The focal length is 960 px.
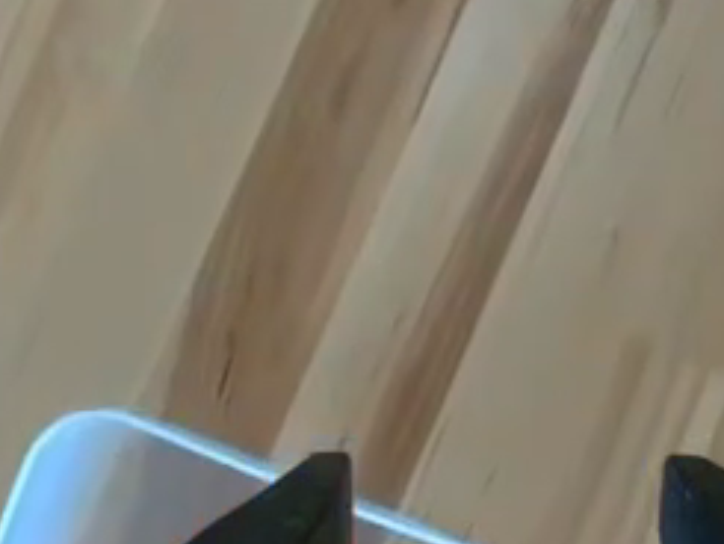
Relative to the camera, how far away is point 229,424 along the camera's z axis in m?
0.309

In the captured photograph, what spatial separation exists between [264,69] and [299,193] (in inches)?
1.64

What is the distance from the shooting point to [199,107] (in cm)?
31.6

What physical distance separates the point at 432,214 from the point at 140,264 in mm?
95

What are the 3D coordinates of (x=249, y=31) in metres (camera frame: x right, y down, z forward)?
(-0.035, -0.077, 0.319)

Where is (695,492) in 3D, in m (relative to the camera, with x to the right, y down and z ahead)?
(0.033, 0.022, 0.092)

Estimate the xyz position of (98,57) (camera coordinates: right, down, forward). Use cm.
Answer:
(-8.3, -6.8, 31.6)

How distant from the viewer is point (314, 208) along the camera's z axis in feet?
1.033

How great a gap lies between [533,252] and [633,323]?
0.042m

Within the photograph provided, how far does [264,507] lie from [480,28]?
10.17 inches

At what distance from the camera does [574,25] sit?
322 millimetres

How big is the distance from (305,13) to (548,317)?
0.127 metres

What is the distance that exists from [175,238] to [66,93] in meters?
0.057

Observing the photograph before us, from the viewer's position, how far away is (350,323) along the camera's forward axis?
12.30 inches

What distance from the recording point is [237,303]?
0.312 m

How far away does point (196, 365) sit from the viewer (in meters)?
0.310

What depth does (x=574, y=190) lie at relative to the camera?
0.318 m

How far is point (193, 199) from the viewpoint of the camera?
1.030ft
